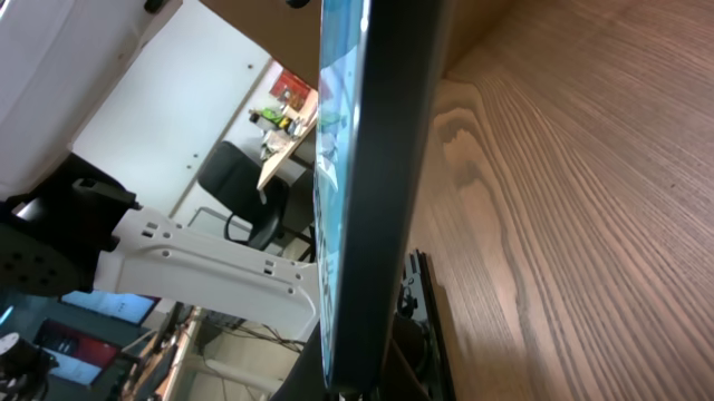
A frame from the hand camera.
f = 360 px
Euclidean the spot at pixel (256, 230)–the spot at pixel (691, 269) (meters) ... 2.6
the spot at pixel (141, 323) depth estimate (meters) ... 1.6
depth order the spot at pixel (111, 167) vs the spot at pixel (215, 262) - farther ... spot at pixel (111, 167)
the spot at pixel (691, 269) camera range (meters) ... 0.3
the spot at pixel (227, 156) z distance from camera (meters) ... 2.4
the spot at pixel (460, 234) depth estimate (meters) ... 0.5
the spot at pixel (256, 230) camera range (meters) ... 2.6
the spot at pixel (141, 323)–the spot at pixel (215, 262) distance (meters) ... 1.6
